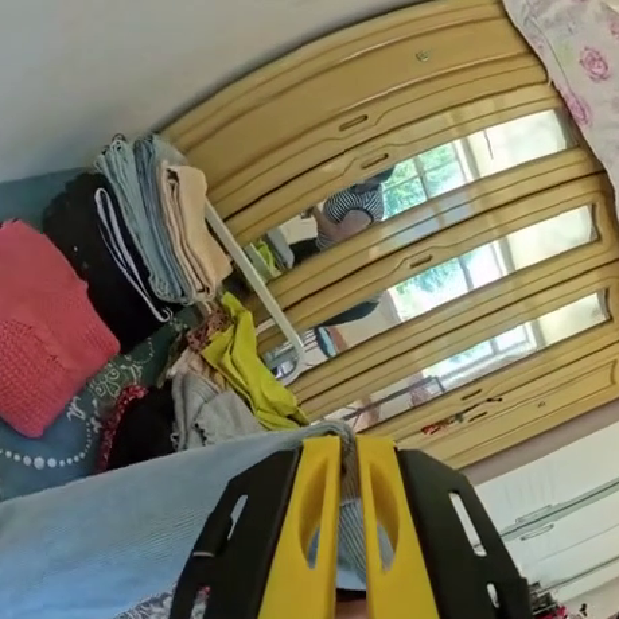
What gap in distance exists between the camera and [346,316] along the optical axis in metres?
1.458

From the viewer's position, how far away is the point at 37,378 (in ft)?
1.563

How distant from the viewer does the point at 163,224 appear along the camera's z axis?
0.771 metres

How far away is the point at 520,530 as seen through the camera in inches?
70.29

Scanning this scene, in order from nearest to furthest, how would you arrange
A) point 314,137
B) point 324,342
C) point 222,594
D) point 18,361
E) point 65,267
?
point 222,594 → point 18,361 → point 65,267 → point 314,137 → point 324,342

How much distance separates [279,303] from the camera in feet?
4.438

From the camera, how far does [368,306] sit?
144.3 cm

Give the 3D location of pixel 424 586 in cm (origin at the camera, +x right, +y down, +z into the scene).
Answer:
(2.3, 5.3, 5.8)

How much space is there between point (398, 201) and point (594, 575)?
3405 millimetres

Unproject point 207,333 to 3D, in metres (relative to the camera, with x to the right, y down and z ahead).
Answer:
(-0.244, 0.048, 0.910)

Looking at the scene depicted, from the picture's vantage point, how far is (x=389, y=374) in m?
1.490

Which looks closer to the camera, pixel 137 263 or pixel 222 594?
pixel 222 594

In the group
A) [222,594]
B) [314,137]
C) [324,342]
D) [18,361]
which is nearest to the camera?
[222,594]

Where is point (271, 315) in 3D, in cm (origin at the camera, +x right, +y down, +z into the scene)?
(-12.7, 1.7, 128.4)

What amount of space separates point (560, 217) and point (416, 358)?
0.811 m

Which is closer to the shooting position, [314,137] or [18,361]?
[18,361]

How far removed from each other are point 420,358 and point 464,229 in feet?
1.744

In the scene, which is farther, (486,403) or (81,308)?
(486,403)

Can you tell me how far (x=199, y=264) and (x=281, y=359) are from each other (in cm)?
65.0

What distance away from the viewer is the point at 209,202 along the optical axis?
3.865 feet

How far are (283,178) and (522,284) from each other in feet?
3.131

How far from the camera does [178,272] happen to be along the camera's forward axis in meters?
0.792

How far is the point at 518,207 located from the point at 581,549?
2569mm
